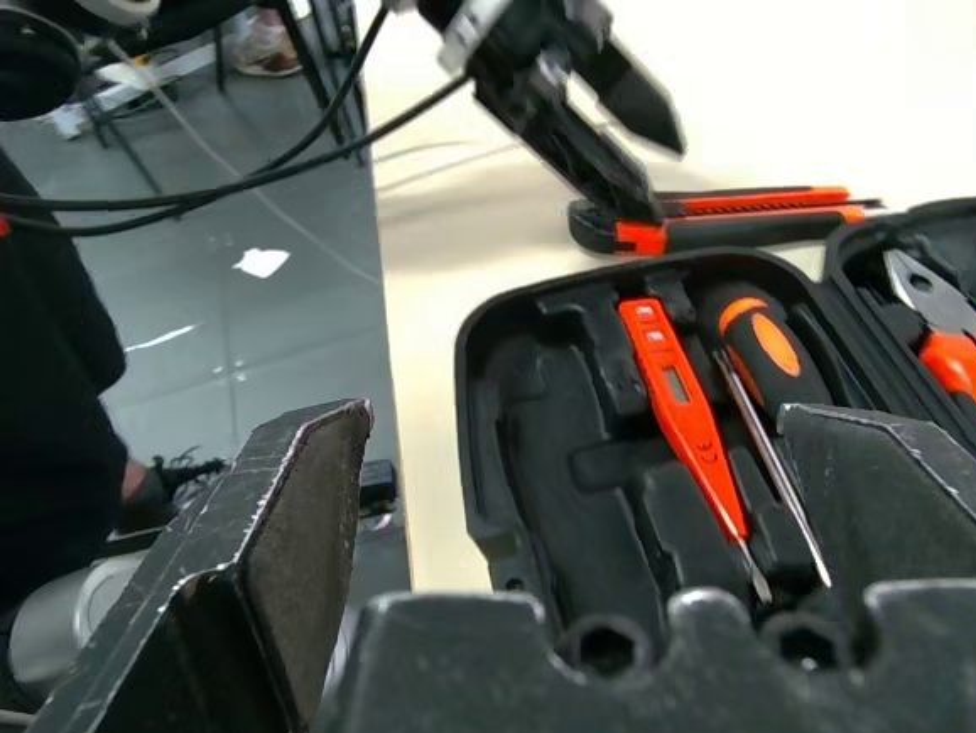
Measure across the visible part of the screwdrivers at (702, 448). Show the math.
Actual size ≈ 1.6 cm
Edges: (679, 460), (722, 439)
Size in pixels = √((722 - 679)² + (460 - 439)²) = 48 px
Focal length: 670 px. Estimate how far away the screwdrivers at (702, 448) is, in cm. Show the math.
Depth = focal length · actual size / size in pixels = 670 · 1.6 / 48 = 22.3 cm
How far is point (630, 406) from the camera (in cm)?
23.6
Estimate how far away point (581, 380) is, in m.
0.257
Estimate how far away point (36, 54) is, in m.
0.263
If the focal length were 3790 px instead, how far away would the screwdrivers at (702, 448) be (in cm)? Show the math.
Depth = focal length · actual size / size in pixels = 3790 · 1.6 / 48 = 126.3 cm
